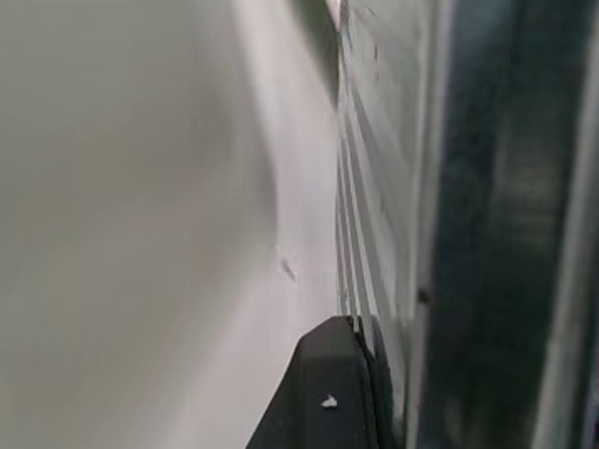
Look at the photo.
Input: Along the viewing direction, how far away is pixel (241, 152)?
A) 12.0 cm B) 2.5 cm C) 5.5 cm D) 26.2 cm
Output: D) 26.2 cm
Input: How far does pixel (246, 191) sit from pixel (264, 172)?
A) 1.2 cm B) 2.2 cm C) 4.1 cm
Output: B) 2.2 cm
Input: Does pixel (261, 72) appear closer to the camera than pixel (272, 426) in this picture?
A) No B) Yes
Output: A) No
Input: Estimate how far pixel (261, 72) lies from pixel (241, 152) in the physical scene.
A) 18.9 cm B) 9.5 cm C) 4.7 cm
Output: C) 4.7 cm
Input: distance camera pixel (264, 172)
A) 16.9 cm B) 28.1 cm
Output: B) 28.1 cm
